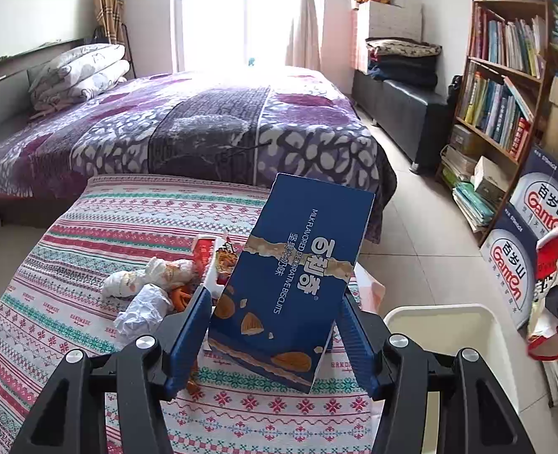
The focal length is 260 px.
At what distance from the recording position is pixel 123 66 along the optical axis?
1410 millimetres

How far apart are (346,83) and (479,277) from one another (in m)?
2.139

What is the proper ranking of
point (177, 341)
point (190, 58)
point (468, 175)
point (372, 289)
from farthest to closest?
point (190, 58), point (468, 175), point (372, 289), point (177, 341)

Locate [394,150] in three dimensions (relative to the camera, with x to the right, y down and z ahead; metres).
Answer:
(0.681, -0.445, 1.363)

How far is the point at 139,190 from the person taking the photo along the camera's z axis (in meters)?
0.482

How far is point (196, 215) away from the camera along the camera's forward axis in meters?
0.424

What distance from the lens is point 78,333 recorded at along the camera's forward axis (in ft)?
0.795

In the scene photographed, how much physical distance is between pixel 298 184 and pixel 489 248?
0.952 metres

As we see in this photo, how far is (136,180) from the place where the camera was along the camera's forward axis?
0.510m

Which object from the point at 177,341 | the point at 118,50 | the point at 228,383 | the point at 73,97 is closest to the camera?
the point at 177,341

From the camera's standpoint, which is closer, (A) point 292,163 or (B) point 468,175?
(A) point 292,163

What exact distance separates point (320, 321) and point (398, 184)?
1.131m

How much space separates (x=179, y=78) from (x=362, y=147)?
1294 millimetres

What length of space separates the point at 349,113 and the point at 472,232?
0.709 m

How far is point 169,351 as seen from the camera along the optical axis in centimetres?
6.9

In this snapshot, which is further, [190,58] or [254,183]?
[190,58]

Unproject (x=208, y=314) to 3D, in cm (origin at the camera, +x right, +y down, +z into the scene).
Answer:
(-3.1, 3.8, 10.6)

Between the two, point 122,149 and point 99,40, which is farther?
point 99,40

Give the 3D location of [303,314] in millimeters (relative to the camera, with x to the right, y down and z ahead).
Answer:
(10, 37, 105)

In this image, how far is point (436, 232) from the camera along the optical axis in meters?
0.835

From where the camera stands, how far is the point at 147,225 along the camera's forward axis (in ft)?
1.292

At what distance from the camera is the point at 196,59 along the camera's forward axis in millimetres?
2115

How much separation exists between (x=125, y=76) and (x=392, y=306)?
2953mm
